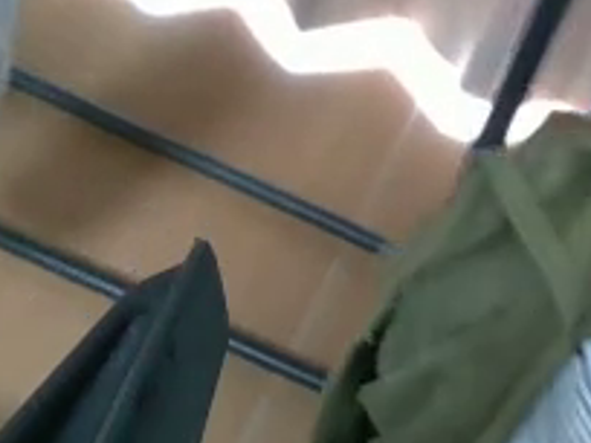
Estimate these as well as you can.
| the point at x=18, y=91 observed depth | 92.8 cm |
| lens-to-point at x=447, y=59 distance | 100.3 cm |
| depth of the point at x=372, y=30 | 100.1 cm |
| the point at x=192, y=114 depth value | 92.9 cm |
